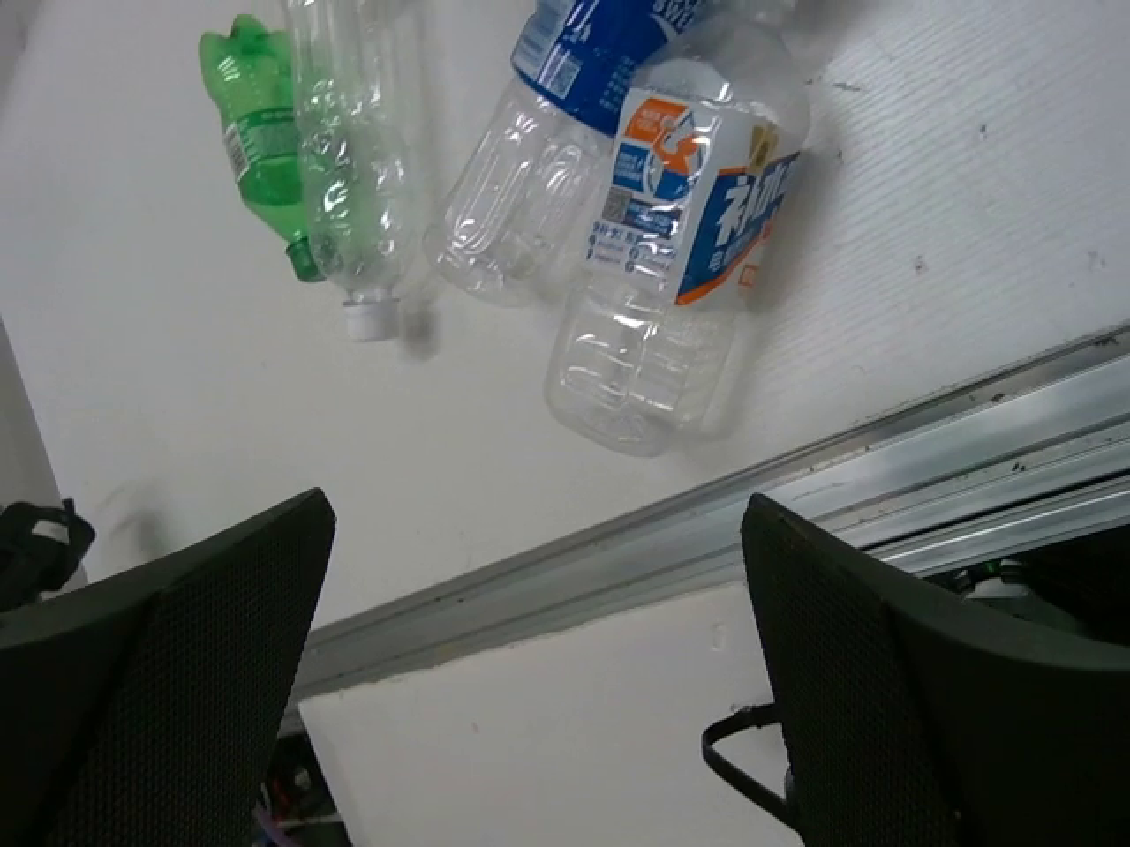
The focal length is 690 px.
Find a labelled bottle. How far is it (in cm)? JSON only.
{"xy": [715, 110], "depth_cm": 24.5}
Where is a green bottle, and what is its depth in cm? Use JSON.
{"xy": [244, 66], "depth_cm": 41.4}
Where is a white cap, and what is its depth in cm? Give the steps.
Position in the image: (371, 322)
Edges: (346, 323), (397, 318)
Span in pixels = √((397 − 346)² + (323 − 318)²) = 51 px
Actual span ≈ 2.9 cm
Depth = focal length × actual span / span in pixels = 690 × 2.9 / 51 = 39.2 cm
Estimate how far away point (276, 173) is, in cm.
40.9
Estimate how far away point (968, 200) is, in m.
0.258
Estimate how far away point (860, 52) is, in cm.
27.1
